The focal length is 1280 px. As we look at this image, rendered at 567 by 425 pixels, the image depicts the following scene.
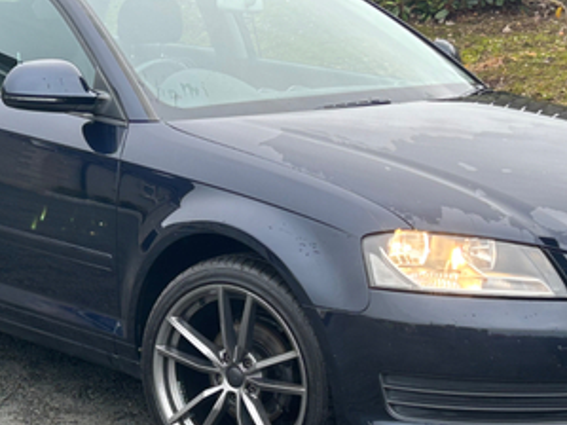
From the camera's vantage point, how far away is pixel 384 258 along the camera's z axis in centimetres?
353

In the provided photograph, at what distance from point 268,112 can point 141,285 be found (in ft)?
2.38

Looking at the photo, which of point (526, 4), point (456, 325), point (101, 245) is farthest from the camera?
point (526, 4)

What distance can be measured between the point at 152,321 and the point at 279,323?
494 mm

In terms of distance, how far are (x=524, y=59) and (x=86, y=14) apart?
477cm

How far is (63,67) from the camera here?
13.8ft

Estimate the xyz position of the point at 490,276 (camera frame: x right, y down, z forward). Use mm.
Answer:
(564, 174, 3511)

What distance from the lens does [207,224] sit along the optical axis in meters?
3.86

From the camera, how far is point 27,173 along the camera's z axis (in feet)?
14.4

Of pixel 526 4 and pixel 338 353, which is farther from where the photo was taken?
pixel 526 4

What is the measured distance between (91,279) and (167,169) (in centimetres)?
52

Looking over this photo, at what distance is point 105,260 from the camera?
4.20 m

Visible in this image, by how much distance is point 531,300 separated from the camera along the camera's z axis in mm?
3488

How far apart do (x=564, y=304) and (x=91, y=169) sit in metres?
1.61

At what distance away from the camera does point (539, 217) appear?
3.59 m

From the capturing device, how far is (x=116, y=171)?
4136 millimetres

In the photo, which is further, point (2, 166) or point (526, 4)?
point (526, 4)

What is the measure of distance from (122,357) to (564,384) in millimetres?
1501

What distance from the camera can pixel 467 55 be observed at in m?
8.96

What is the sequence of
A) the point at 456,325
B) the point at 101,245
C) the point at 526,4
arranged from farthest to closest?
the point at 526,4, the point at 101,245, the point at 456,325

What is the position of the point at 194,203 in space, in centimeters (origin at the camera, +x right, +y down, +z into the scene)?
(-27, -3, 392)

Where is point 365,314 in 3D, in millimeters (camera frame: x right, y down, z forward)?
(223, 277, 3507)

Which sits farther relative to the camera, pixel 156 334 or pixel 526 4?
pixel 526 4
